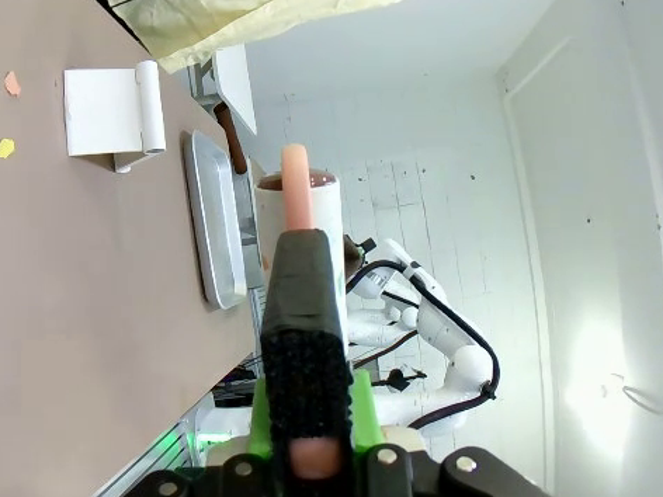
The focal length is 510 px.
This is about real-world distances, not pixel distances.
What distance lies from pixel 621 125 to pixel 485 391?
1915mm

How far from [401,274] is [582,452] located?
8.831 ft

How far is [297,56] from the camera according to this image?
3502mm

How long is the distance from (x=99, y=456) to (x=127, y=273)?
24.1 centimetres

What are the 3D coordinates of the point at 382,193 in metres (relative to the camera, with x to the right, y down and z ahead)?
(0.399, -0.431, 3.897)

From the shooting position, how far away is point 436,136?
154.15 inches

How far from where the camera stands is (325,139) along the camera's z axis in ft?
12.943

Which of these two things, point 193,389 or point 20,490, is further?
point 193,389

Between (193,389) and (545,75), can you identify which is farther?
(545,75)

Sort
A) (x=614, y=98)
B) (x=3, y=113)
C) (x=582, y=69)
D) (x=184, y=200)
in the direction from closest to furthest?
(x=3, y=113) → (x=184, y=200) → (x=614, y=98) → (x=582, y=69)

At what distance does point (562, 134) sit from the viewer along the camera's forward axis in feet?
9.984

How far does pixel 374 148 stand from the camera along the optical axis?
12.877ft

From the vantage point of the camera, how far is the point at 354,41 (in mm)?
3340

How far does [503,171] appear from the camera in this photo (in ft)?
12.729

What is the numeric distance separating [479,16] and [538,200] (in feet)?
4.651

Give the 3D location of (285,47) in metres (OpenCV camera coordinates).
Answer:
(-0.305, -1.421, 3.371)

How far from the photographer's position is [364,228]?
388.5 cm

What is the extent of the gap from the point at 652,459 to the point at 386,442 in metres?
2.906

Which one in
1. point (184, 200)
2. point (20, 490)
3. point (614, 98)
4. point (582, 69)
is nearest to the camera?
point (20, 490)

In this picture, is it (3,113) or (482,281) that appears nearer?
(3,113)

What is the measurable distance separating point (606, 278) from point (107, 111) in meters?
2.916

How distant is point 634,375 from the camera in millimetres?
2427

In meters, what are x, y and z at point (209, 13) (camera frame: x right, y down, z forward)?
(-0.218, -0.438, 0.853)
